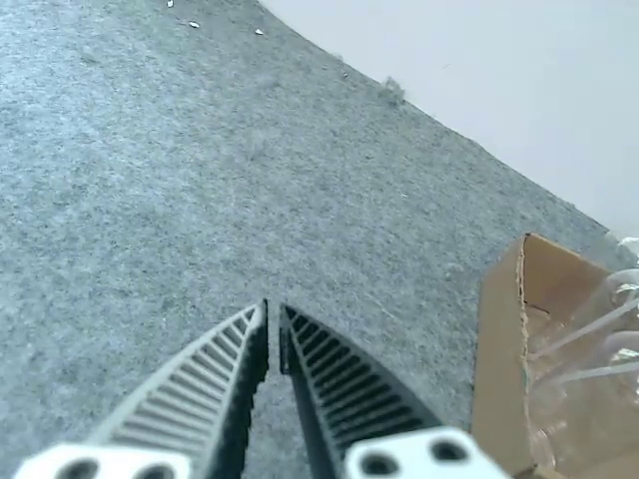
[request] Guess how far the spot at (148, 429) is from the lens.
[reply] 8.8 cm
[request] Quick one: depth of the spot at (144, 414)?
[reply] 9.2 cm
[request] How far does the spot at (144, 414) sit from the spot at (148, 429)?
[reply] 0.4 cm
